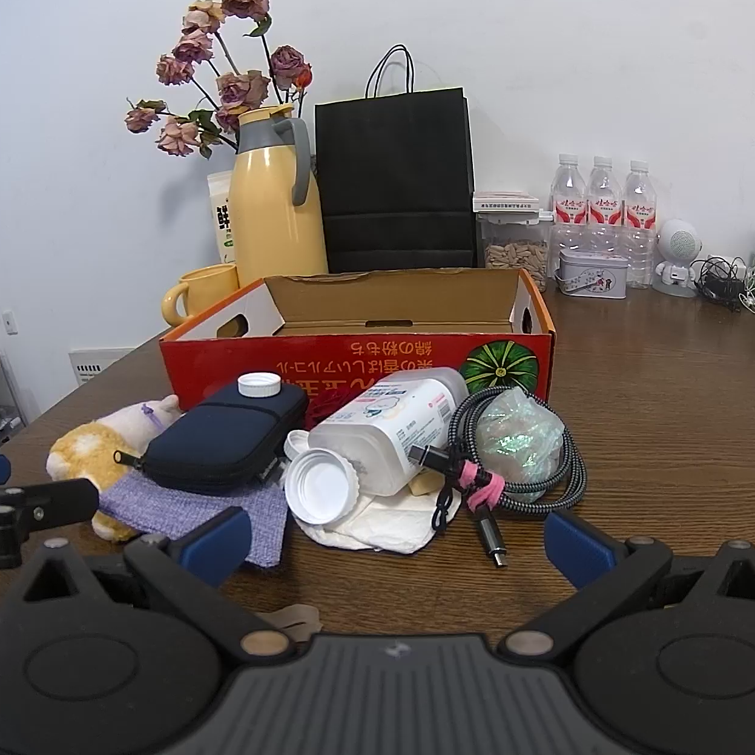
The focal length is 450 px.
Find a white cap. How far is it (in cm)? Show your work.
Pixel: (323, 480)
Edge pixels: (321, 448), (321, 524)
Size in the image = 524 - 448 = 76 px
Actual size: about 4.2 cm
Depth = focal length * actual size / size in the image = 450 * 4.2 / 76 = 24.9 cm
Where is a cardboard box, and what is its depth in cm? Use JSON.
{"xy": [487, 307], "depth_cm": 52.2}
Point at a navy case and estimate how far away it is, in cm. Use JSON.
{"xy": [228, 439], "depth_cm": 24.0}
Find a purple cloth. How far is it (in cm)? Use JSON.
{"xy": [137, 502], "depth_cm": 19.7}
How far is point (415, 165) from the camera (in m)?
0.629
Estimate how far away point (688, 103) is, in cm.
53.7
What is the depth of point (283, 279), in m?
0.544
